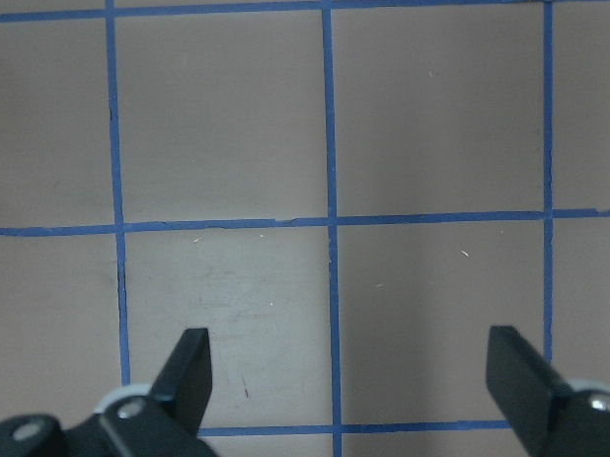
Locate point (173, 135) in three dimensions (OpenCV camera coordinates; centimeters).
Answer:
(-14.7, -10.4, 51.8)

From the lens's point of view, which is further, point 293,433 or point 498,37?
point 293,433

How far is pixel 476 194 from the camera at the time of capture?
0.511 metres

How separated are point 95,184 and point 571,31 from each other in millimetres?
556

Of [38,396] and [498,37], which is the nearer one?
[498,37]

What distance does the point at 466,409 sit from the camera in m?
0.526

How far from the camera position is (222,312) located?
0.528m

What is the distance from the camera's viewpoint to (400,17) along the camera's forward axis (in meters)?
0.503

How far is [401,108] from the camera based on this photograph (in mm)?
508

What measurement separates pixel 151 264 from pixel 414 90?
13.88 inches

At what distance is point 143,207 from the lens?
52.3cm

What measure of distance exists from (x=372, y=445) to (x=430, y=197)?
0.292 meters

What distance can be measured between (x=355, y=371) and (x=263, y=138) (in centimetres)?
28.4

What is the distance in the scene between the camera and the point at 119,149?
0.520m

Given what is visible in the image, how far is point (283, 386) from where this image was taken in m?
0.531

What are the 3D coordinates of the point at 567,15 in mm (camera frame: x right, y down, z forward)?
(288, -234, 497)

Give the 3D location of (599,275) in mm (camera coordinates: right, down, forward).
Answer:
(333, 54, 513)

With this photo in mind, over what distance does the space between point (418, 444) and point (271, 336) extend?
210 mm

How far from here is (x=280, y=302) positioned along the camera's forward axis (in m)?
0.525

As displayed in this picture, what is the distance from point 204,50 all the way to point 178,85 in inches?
1.90
